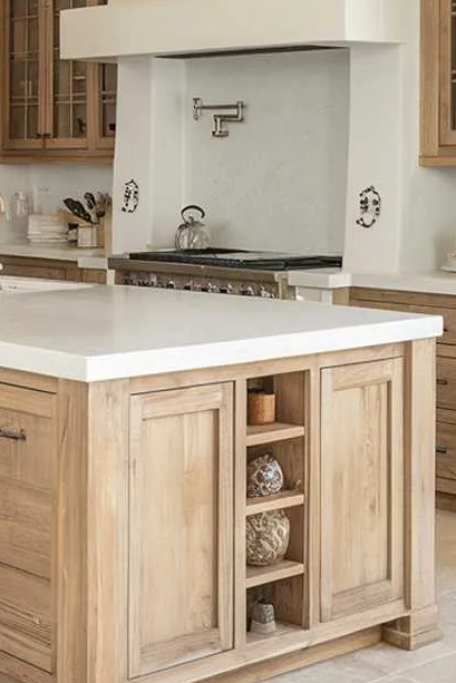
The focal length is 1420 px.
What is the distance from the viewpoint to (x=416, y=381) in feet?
12.9

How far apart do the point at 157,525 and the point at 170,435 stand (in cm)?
21

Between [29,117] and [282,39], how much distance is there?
2.46 meters

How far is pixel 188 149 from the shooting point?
6.97 m

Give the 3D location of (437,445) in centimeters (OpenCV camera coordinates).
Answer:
(80, 39, 563)

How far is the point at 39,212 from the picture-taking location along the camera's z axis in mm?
8120

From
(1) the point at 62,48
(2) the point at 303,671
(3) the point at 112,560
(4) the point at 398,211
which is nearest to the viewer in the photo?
(3) the point at 112,560

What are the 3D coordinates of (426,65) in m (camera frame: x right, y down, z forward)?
(0.80, -1.11, 5.69)

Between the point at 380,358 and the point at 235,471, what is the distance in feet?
1.91

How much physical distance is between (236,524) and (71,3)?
4574 millimetres

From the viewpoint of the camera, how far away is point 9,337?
11.2ft

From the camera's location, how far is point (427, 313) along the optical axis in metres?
5.54

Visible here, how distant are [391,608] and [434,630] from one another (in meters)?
0.19

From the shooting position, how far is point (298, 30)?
5.62m

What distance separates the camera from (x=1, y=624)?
136 inches

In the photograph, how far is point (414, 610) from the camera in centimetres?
398

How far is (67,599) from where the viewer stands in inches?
127

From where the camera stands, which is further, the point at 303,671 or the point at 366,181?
the point at 366,181

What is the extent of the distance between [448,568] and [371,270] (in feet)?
4.83

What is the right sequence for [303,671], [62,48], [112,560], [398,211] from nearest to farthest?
1. [112,560]
2. [303,671]
3. [398,211]
4. [62,48]

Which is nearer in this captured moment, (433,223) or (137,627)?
(137,627)

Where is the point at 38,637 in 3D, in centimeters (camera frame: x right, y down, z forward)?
(-44, 68, 336)

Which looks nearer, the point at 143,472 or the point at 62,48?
the point at 143,472
